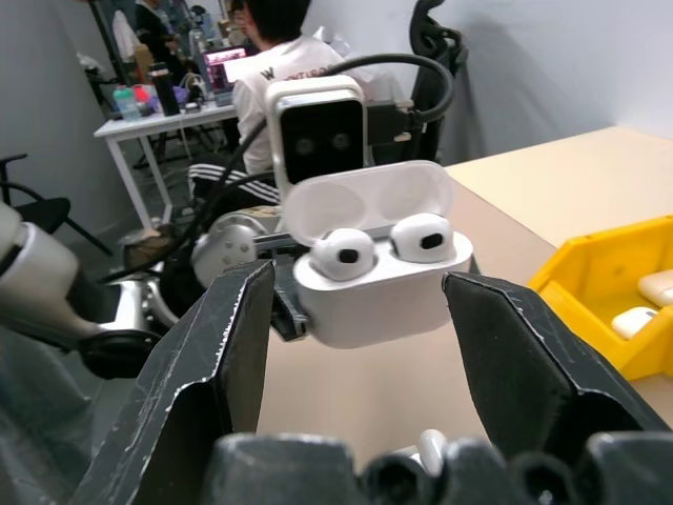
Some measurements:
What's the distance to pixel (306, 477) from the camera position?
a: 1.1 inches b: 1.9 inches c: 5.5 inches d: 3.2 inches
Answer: b
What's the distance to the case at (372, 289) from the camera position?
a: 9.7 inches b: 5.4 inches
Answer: b
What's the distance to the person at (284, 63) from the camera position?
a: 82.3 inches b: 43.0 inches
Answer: b
